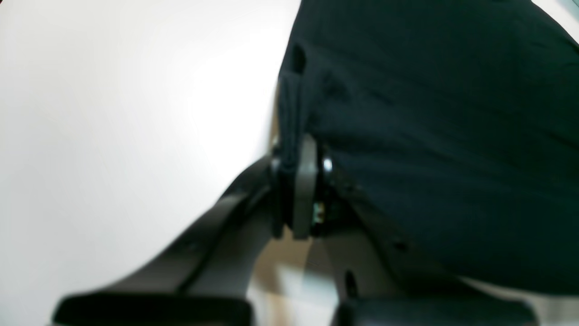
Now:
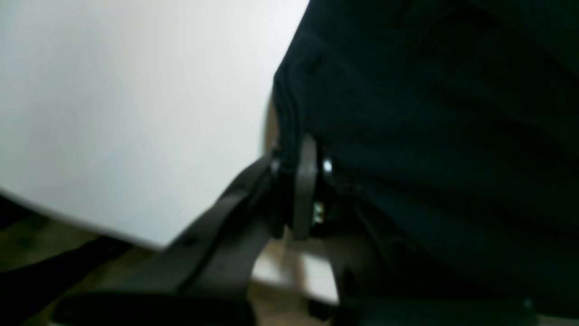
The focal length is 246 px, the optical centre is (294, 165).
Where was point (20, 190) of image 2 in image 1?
out of view
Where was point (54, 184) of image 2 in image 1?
out of view
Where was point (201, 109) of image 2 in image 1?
out of view
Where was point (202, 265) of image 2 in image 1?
on the gripper
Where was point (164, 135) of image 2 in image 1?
out of view
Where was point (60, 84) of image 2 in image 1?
out of view
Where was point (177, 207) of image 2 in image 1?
out of view
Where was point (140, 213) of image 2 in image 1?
out of view
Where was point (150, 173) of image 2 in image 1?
out of view
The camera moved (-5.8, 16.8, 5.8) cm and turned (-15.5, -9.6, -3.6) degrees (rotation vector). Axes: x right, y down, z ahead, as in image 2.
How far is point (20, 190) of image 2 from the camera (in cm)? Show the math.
Match in image 1: out of view, so can't triangulate
Estimated depth ~ 16.3 cm
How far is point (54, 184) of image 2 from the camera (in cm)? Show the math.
Match in image 1: out of view, so can't triangulate
Estimated depth ~ 16.1 cm
